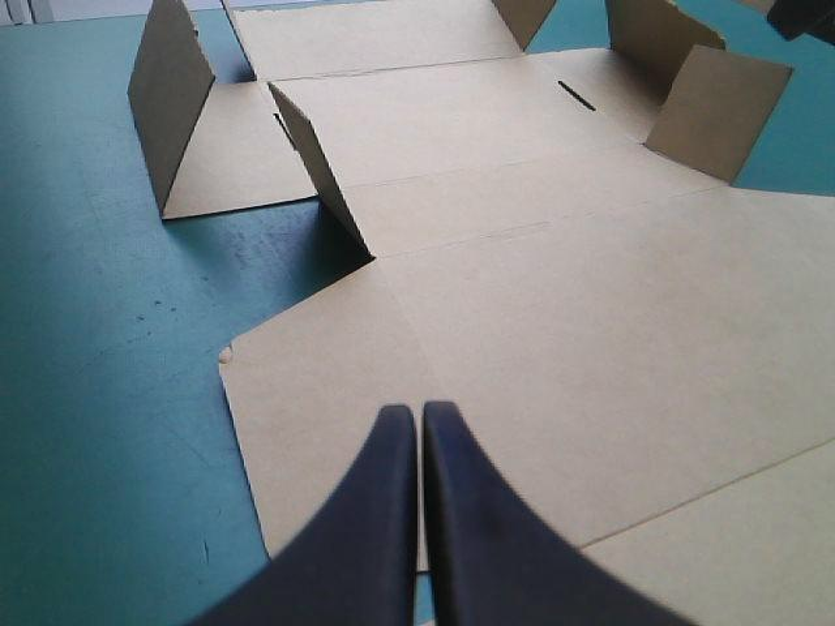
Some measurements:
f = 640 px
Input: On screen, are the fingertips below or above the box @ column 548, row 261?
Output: In the photo, the fingertips are below the box @ column 548, row 261.
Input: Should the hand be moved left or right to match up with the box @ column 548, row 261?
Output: That's right.
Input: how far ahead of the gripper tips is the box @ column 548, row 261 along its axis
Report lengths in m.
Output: 0.300 meters or so.
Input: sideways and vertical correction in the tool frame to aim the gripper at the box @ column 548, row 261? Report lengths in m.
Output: It's 0.091 meters to the right and 0.067 meters down in the gripper's frame.
